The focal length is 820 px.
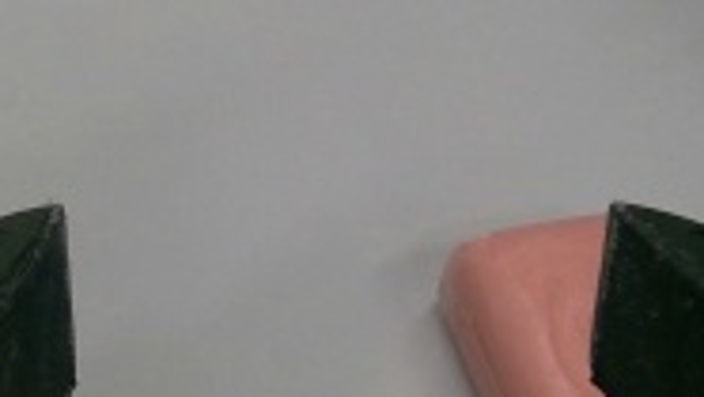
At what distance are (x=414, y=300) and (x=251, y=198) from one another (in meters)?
0.055

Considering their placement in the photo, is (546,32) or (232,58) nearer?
(232,58)

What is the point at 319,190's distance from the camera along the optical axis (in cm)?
24.5

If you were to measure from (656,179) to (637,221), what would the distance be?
7.14 inches

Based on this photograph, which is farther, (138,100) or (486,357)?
(138,100)

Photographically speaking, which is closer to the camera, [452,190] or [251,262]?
[251,262]

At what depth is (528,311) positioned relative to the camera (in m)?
0.196

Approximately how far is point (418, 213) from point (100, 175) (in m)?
0.094

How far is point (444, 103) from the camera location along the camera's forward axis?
0.275 m

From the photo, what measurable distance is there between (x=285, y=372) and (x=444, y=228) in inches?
2.62

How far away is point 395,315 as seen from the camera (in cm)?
22.3

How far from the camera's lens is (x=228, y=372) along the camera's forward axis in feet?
0.671

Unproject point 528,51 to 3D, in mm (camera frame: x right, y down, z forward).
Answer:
(60, -51, 298)

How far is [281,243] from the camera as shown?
23.1 centimetres

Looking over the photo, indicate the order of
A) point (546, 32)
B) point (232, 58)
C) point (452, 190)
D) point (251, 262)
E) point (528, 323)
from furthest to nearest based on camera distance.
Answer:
1. point (546, 32)
2. point (232, 58)
3. point (452, 190)
4. point (251, 262)
5. point (528, 323)

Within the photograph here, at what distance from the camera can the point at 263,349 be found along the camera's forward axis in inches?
8.27

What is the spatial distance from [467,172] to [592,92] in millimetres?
61

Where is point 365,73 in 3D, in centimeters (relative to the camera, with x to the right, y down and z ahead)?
(0.3, -4.2, 27.8)

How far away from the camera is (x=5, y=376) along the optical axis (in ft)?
0.247

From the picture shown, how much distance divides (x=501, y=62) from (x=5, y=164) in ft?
0.550

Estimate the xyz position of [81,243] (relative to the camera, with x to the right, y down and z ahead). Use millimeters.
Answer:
(-75, 13, 220)

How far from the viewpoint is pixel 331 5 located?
0.296 metres

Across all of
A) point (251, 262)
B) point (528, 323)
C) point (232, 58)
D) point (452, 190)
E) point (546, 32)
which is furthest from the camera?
point (546, 32)
